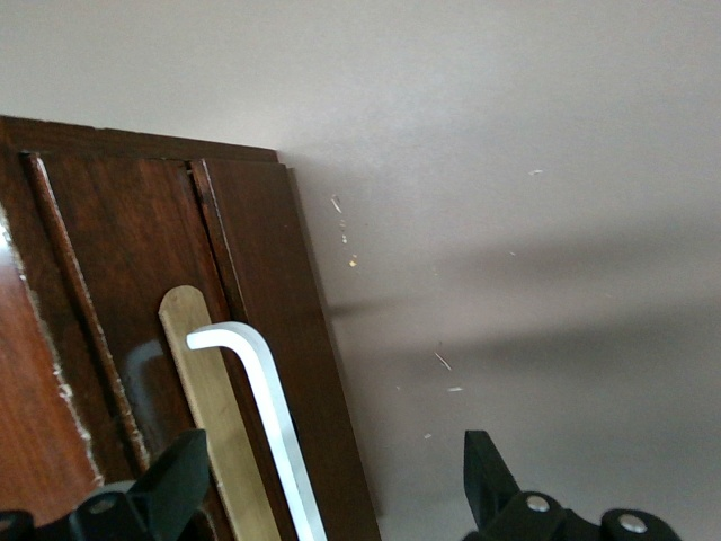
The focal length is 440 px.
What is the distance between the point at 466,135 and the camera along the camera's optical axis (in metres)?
0.289

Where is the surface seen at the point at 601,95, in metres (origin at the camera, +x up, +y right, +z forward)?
(0.110, 0.145, 0.264)

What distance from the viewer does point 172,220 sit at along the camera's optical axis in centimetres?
19.7

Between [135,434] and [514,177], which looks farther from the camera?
[514,177]

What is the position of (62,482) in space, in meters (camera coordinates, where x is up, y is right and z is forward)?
(-0.073, -0.106, 0.152)

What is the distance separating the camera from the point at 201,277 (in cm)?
20.8

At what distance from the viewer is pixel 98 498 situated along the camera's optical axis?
0.349ft

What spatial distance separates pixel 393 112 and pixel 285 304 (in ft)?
0.489

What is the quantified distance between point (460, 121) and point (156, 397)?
0.239m

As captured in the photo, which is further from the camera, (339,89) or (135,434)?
(339,89)

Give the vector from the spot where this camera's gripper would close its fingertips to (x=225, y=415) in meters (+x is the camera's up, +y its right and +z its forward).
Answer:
(-0.002, -0.053, 0.036)

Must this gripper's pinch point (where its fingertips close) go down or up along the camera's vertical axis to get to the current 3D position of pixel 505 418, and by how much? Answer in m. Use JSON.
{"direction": "down", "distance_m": 0.045}

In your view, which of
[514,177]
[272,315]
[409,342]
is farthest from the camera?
[409,342]

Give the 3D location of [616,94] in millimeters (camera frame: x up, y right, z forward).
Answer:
(110, 153, 262)

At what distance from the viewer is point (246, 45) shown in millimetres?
312

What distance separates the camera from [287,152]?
0.322 meters

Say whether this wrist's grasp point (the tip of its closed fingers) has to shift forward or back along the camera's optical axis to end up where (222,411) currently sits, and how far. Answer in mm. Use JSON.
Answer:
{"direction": "forward", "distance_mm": 34}

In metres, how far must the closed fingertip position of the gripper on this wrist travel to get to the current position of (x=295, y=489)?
0.050

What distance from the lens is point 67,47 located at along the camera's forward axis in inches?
13.68

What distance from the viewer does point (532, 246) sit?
0.294m

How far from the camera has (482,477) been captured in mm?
121

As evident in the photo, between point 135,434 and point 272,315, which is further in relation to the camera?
point 272,315

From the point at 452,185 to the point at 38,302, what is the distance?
0.239 metres

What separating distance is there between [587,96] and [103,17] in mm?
357

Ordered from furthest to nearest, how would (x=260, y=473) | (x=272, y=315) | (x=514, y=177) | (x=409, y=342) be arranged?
(x=409, y=342)
(x=514, y=177)
(x=272, y=315)
(x=260, y=473)

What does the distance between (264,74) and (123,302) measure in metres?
0.217

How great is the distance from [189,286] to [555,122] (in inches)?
9.33
